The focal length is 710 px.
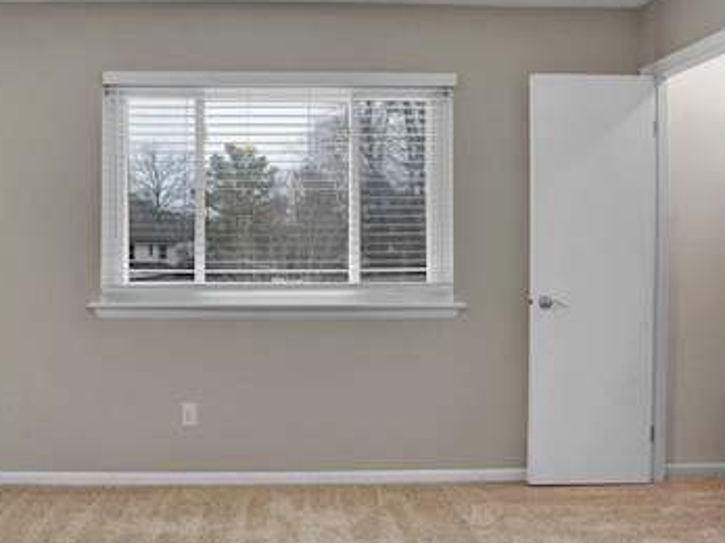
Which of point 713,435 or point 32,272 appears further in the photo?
point 713,435

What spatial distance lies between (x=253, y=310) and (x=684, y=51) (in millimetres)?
2349

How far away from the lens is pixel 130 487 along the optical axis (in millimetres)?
3410

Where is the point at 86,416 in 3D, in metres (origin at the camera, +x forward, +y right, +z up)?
(3.43, -1.40, -0.74)

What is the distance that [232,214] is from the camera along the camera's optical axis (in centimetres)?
357

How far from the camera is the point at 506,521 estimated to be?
3.22 metres

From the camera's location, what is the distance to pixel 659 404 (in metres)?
3.93

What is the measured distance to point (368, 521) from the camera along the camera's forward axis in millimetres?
3123

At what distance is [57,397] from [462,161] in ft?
7.86

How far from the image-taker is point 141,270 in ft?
11.4

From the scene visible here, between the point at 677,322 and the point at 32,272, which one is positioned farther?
the point at 677,322

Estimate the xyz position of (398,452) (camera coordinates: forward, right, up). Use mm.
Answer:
(3696, 163, -924)

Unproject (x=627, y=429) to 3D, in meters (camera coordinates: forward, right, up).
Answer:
(3.81, 1.30, -0.79)

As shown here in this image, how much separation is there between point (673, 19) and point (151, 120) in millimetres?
2581

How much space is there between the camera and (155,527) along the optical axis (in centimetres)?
291

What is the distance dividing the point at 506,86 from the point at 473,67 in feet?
0.66

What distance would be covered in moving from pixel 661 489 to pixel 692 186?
158cm

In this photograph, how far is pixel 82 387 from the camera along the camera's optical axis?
3.42 meters

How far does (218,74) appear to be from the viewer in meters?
3.48

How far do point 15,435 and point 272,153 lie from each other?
76.8 inches
